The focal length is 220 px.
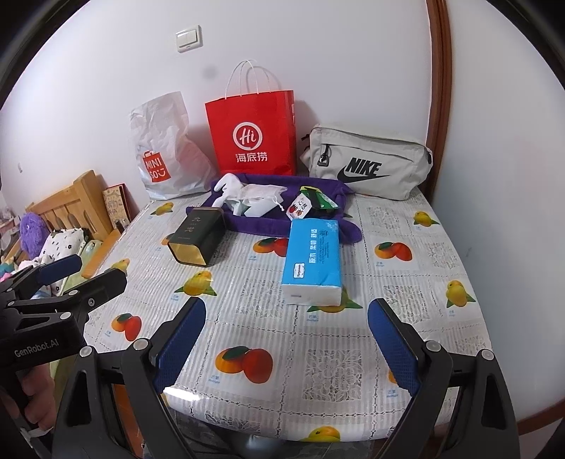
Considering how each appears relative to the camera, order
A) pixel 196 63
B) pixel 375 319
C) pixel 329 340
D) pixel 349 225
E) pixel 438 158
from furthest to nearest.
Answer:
1. pixel 438 158
2. pixel 196 63
3. pixel 349 225
4. pixel 329 340
5. pixel 375 319

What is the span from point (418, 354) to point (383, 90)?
28.89 inches

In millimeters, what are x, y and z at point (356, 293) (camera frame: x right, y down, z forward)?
(116, 89, 345)

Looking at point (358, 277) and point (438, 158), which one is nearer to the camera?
point (358, 277)

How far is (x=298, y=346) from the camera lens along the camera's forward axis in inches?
11.20

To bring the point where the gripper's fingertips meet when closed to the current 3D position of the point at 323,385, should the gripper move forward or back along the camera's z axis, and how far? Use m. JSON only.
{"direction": "forward", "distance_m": 0.107}

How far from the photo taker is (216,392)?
23.2cm

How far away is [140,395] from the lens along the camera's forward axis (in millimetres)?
43

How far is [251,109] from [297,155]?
0.762 ft

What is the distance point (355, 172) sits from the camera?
1.758ft

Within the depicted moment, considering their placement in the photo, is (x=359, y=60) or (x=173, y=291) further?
(x=359, y=60)

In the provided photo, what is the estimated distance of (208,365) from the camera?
0.865 ft

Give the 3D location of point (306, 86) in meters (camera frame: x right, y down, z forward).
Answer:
(0.058, -0.469, 0.541)

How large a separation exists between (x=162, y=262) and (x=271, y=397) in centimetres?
36.0

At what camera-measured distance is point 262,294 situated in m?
0.359

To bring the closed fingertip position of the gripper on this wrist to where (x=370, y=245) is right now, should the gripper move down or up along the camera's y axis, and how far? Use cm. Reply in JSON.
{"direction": "up", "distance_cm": 2.6}

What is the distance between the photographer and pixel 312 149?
58.2 cm

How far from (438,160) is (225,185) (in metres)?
0.705

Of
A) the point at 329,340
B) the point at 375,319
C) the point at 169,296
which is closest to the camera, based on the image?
the point at 375,319

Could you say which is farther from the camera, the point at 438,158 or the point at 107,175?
the point at 107,175

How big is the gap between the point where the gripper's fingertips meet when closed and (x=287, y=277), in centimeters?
18.5

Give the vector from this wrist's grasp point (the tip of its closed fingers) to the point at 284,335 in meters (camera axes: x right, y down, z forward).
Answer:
(-0.005, 0.103, 0.170)

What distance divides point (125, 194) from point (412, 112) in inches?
48.93

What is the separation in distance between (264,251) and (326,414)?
31.8 cm

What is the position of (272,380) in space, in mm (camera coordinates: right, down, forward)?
(-19, 187, 247)

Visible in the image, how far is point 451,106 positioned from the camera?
44.7 centimetres

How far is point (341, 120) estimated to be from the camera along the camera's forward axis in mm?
605
